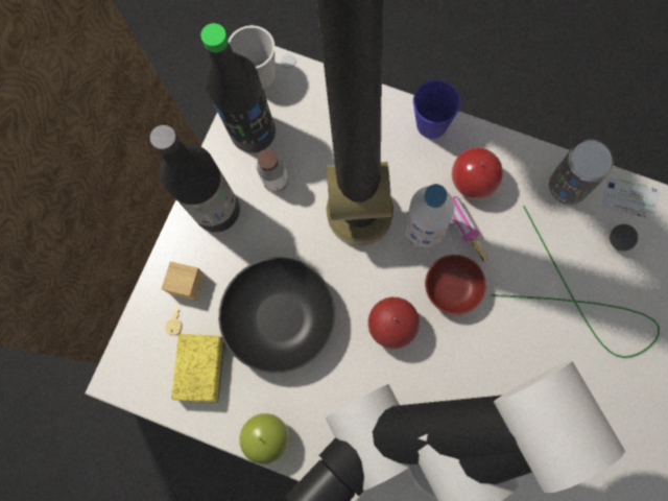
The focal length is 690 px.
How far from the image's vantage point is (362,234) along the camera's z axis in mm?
1071

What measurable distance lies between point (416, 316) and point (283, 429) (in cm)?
25.2

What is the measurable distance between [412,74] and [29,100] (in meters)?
1.30

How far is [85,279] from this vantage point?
63.50 inches

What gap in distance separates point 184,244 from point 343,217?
0.944 feet

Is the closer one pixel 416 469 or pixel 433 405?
pixel 433 405

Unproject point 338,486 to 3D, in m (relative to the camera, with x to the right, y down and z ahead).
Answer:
(0.006, 0.301, 0.882)

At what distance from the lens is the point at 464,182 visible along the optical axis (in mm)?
1055

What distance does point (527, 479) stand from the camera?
100.9 centimetres

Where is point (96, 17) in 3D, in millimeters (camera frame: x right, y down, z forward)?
(-429, -423, 1278)

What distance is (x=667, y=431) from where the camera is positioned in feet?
3.33

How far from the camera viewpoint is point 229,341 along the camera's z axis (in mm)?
1042

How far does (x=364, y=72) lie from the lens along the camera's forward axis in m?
0.70

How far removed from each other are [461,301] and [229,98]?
0.46m

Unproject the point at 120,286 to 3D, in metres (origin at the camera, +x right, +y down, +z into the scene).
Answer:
(-0.549, 0.093, 1.817)

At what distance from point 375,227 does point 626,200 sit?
41.2 cm

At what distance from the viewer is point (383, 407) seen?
89.9 cm

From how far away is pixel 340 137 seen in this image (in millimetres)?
817

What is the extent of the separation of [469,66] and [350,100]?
156.6cm
